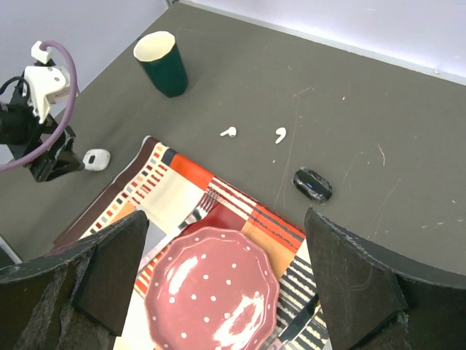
The real width of the dark green mug is roughly 2.9 inches.
The z-distance from the camera to the fork near (207, 200) is 19.4 inches.
The fork near (207, 200) and the pink plate near (212, 293) sit about 5.9 inches from each other.
